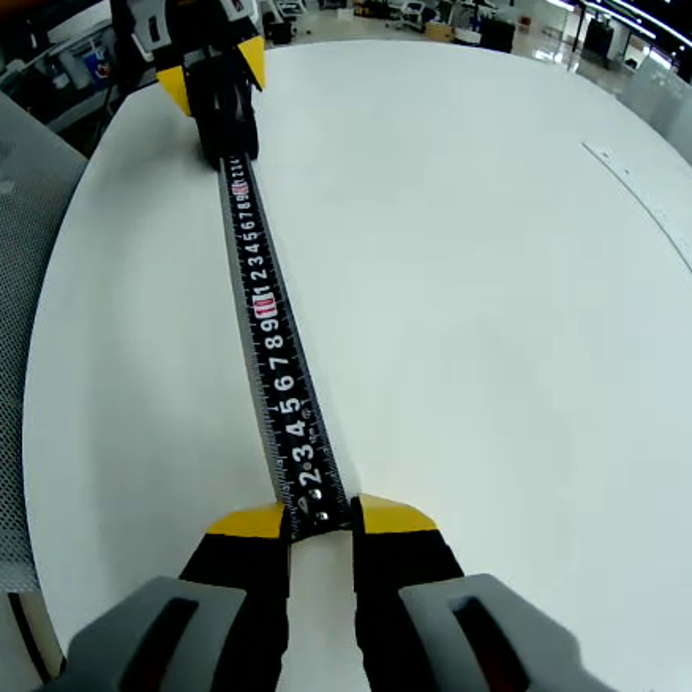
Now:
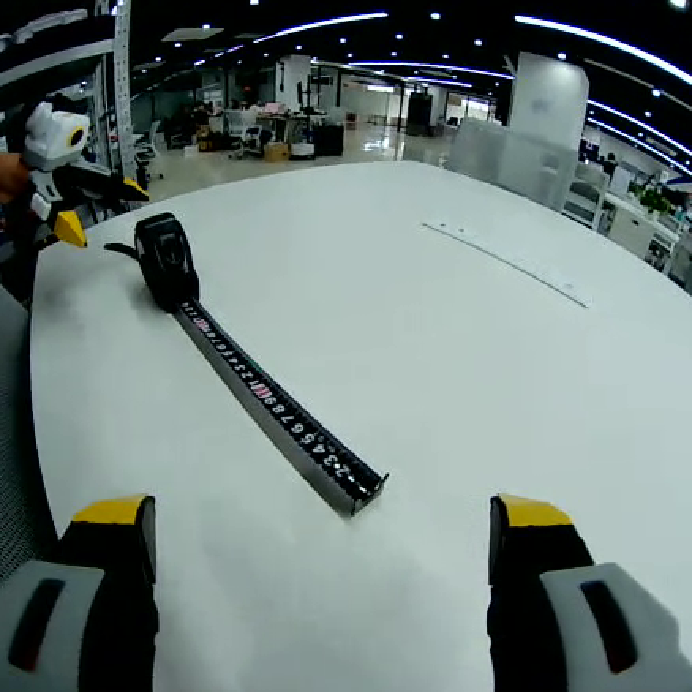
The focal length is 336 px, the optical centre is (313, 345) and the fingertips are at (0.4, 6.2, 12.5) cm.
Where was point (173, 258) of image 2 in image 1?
[216, 101]
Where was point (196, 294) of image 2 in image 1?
[253, 151]
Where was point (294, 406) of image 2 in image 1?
[294, 346]
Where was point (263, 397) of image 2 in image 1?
[262, 316]
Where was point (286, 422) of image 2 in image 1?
[273, 365]
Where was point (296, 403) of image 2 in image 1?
[298, 342]
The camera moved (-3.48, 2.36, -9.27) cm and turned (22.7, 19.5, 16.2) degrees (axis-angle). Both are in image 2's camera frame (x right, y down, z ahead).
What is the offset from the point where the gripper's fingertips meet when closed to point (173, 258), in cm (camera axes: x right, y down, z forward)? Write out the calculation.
Match in image 1: (216, 101)
Lens distortion: too large to triangulate
Depth by eye ≈ 29.2 cm
Right of the camera ≈ -13.4 cm
Down from the camera ≈ -8.3 cm
Offset = (right, down, depth) - fingertips = (-13.4, -8.3, 29.2) - (0.4, 6.2, 12.5) = (-13.8, -14.5, 16.7) cm
Would closing now pinch that exact spot? no
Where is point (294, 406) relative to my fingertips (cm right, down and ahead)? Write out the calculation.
Match in image 1: (294, 346)
Lens distortion: small
With the camera's turn undone = (294, 346) rotated by (-22.7, -19.5, -16.2) degrees = (187, 518)
Shift in y = 518 - 406 = 112 px
Pixels from centre = 518 - 345 = 173 px
Depth = (focal length × move down - pixels from centre × move ahead) / shift = (336 × 2.36 - 173 × (-9.27)) / 112 = (792.96 - (-1603.71)) / 112 = 2396.67 / 112 = 21.4 cm
Right of the camera = (x - centre x) × depth / focal length = (294 - 313) × 21.4 / 336 = -1.2 cm
Down from the camera = (y - centre y) × depth / focal length = (406 - 345) × 21.4 / 336 = 3.9 cm
Offset = (right, down, depth) - fingertips = (-1.2, 3.9, 21.4) - (0.4, 6.2, 12.5) = (-1.6, -2.3, 8.9) cm
Would closing now pinch that exact spot? no
